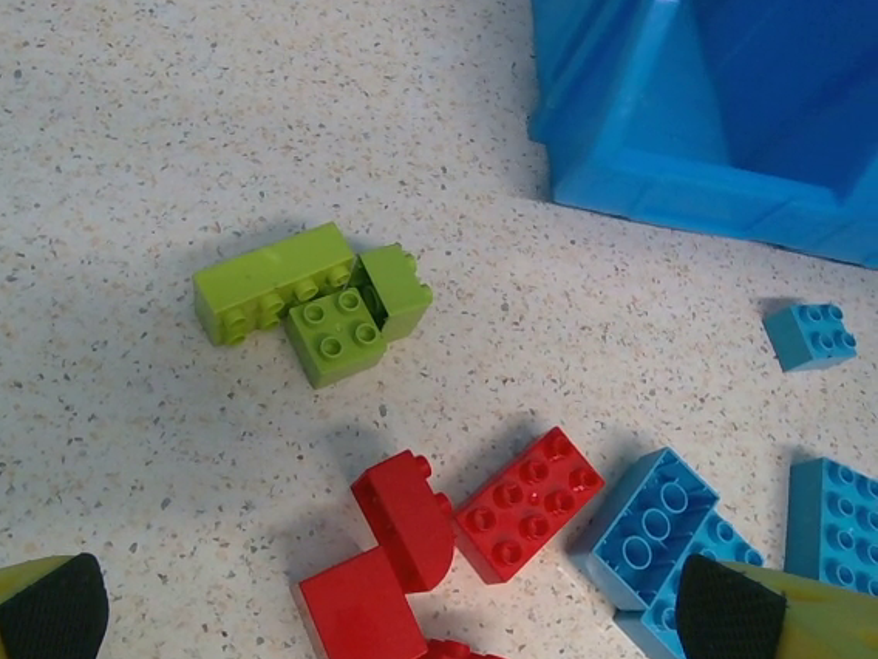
required lateral move for the long green brick at 245,293 ... left
TCP to the blue brick at 810,339 along tool axis (millimeters) ... 223
sideways offset of the blue brick at 810,339 from fingertips (millimeters; use signs: + is left) ... -220
